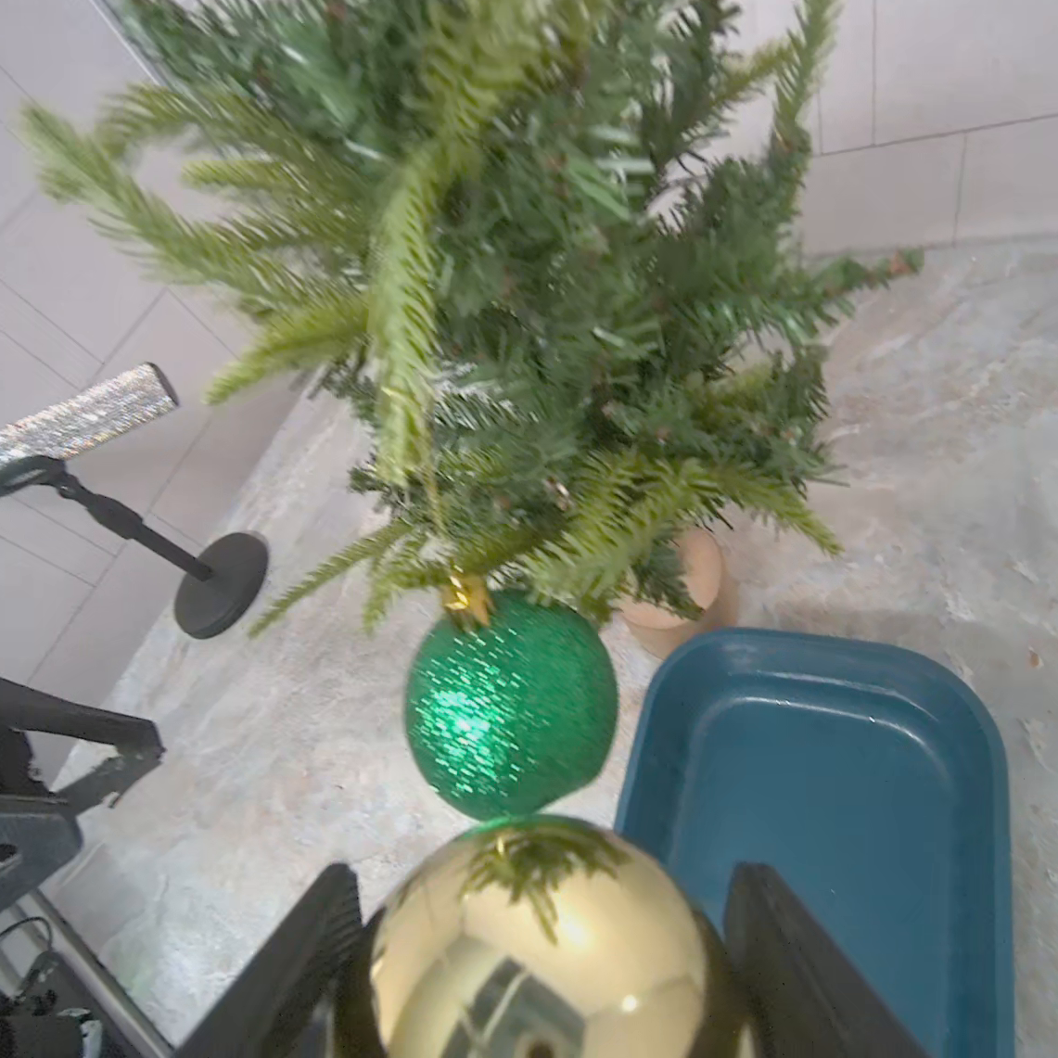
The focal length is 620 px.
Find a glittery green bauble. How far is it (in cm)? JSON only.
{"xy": [509, 684], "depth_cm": 14.6}
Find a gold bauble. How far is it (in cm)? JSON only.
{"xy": [541, 951], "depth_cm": 7.5}
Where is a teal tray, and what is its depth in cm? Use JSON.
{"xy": [819, 758], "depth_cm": 35.8}
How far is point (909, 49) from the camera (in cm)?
42.7
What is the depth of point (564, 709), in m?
0.15
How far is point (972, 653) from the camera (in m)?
0.36
